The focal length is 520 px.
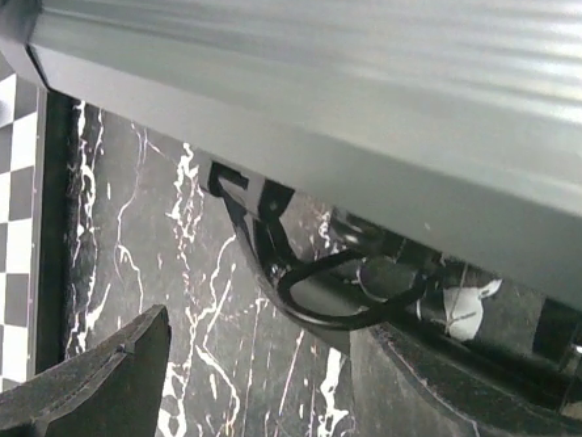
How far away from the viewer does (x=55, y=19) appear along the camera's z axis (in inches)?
6.07

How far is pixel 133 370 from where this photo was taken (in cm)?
10.5

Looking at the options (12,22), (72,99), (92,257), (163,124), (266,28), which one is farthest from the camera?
(72,99)

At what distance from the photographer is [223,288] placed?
0.783ft

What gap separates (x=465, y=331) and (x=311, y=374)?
66 mm

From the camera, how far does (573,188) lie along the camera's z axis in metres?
0.06

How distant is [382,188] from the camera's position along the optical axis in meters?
0.08

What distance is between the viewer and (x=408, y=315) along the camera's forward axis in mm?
172

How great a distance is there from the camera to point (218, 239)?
0.24 metres

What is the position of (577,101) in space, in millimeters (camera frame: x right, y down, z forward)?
(34, -14, 64)

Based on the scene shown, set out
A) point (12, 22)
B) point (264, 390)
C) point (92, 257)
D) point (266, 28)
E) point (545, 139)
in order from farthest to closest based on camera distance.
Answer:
1. point (92, 257)
2. point (264, 390)
3. point (12, 22)
4. point (266, 28)
5. point (545, 139)

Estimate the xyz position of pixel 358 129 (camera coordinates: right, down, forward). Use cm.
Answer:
(1.1, -1.4, 8.3)

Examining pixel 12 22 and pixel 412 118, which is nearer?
pixel 412 118

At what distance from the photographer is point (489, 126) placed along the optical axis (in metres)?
0.07

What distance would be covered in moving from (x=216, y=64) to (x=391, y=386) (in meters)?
0.07

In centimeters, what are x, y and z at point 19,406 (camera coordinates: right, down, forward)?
(-4.2, 2.9, 7.4)

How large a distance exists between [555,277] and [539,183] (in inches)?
0.52

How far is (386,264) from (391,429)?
0.06m

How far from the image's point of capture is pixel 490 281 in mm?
165

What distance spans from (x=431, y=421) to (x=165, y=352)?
8.7 centimetres

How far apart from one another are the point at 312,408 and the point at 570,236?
0.516 feet

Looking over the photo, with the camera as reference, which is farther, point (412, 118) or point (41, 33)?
point (41, 33)
